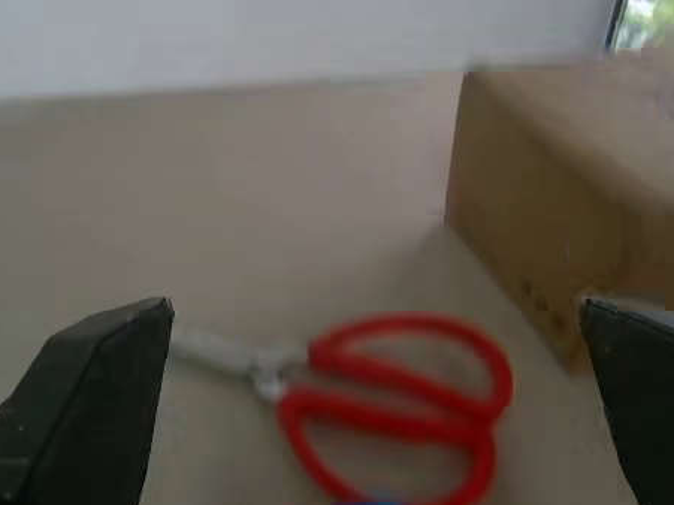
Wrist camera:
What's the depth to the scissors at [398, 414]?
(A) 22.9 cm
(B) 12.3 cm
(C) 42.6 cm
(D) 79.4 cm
A
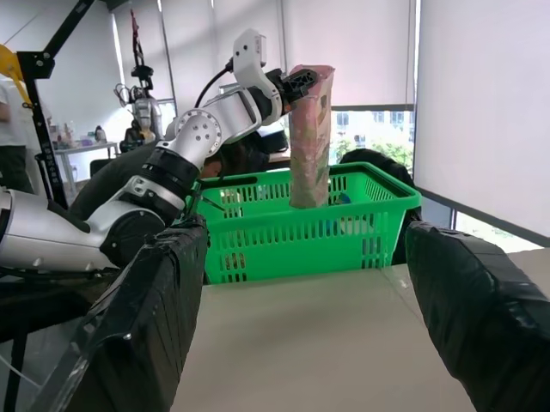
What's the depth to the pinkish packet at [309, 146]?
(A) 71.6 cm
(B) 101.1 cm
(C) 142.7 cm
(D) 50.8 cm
D
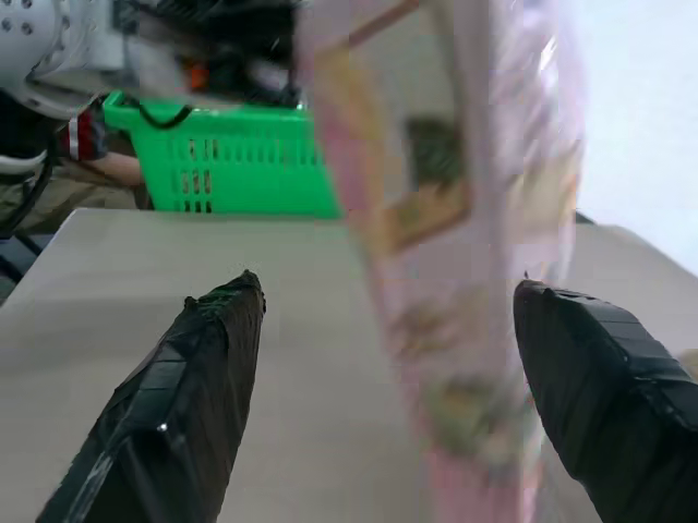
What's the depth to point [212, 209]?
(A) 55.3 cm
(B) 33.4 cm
A
